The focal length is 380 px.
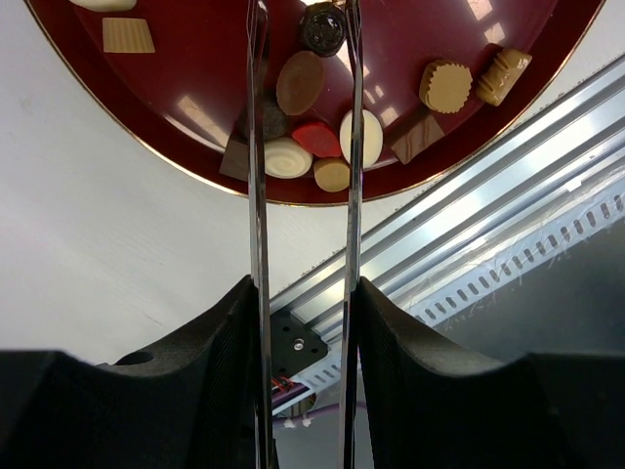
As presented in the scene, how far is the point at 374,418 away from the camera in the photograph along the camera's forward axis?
0.099 m

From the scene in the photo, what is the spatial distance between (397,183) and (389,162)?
16 mm

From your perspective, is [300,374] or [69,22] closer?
[69,22]

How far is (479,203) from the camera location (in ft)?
0.976

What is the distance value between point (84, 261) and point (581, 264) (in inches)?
16.60

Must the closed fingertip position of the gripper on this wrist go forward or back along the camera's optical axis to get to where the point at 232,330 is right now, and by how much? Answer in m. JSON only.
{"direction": "back", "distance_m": 0.055}

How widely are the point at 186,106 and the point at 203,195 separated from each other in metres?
0.064

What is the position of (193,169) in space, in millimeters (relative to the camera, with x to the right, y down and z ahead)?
(-74, -41, 236)

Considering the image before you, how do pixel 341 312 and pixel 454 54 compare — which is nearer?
pixel 454 54

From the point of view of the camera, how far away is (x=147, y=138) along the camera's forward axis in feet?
0.735

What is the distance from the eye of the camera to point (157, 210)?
10.93 inches

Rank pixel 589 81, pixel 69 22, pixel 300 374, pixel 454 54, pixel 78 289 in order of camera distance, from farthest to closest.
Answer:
1. pixel 300 374
2. pixel 78 289
3. pixel 589 81
4. pixel 454 54
5. pixel 69 22

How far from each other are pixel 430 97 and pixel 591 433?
0.226 m

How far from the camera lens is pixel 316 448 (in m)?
0.478

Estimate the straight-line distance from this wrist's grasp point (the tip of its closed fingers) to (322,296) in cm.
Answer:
19.2

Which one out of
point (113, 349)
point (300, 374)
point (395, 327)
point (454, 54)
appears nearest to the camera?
point (395, 327)

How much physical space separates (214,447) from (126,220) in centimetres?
24.3

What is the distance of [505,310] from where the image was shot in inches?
14.38

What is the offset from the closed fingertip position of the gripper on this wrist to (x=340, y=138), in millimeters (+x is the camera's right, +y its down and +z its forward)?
(20, -80, 91)

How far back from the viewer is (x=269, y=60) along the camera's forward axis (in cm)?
22.3

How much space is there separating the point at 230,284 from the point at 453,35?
0.791 ft

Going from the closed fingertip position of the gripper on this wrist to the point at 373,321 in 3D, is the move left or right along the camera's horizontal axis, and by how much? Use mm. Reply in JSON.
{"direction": "right", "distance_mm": 18}

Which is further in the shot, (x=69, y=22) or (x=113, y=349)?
(x=113, y=349)

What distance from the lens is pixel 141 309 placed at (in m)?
0.329

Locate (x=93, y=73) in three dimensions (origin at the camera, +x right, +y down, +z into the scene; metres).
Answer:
(-0.121, -0.089, 0.208)

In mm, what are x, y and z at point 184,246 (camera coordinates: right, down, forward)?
(-100, 8, 297)

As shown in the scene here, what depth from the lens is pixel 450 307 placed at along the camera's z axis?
0.357 meters
